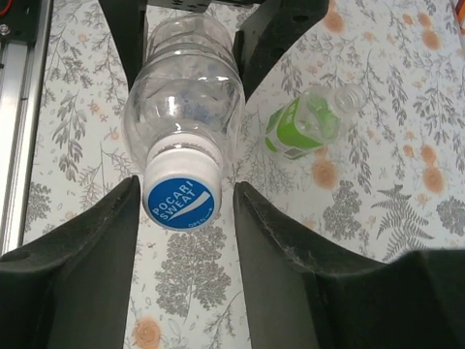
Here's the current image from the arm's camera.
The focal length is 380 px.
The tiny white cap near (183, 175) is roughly three centimetres across.
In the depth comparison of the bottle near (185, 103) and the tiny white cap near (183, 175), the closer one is the tiny white cap.
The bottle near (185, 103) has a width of five centimetres.
